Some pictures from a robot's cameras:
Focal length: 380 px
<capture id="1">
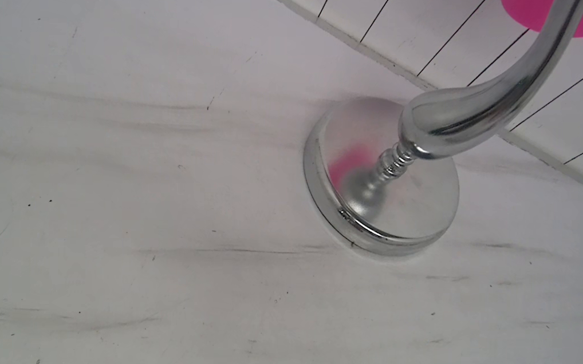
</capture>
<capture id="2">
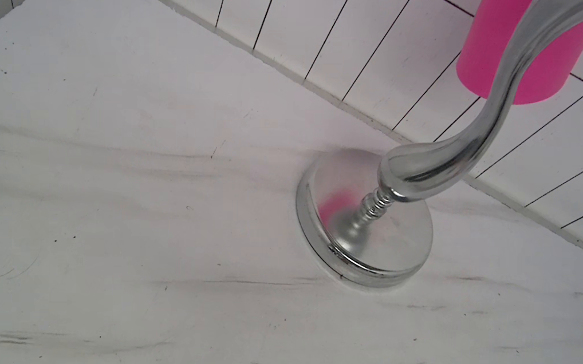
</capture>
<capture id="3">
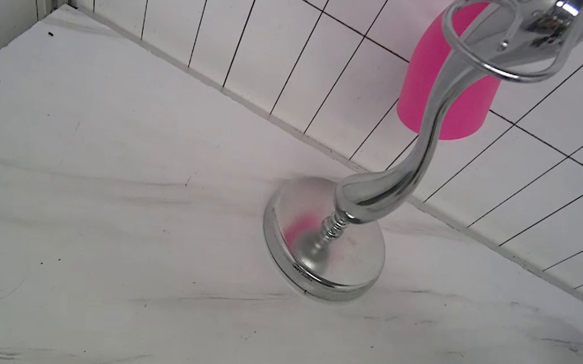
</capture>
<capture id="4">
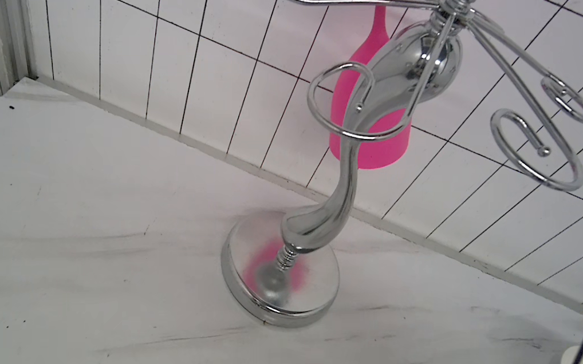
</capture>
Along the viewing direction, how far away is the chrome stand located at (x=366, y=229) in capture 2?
15.6 in, roughly.

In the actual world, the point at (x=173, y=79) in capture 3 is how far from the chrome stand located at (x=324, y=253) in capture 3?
It's about 11.3 in.

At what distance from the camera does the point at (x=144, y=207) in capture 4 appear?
17.9 in.

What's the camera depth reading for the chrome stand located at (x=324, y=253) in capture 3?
Looks like 16.8 in.

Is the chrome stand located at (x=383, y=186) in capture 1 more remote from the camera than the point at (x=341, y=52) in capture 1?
Nope.

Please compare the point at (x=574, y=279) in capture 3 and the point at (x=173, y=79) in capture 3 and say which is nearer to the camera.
The point at (x=173, y=79) in capture 3, it seems.

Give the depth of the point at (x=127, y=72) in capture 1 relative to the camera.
The camera is 13.1 in from the point at (x=127, y=72) in capture 1.

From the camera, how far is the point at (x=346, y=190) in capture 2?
That's 16.2 in.

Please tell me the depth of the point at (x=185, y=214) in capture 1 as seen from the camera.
Approximately 11.6 in.

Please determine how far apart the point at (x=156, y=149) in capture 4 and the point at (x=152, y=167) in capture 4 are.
~1.3 in

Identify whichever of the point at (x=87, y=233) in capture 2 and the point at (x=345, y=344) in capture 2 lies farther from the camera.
I'd go with the point at (x=345, y=344) in capture 2.

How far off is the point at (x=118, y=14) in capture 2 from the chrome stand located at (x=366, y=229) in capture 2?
Straight line: 14.1 in.

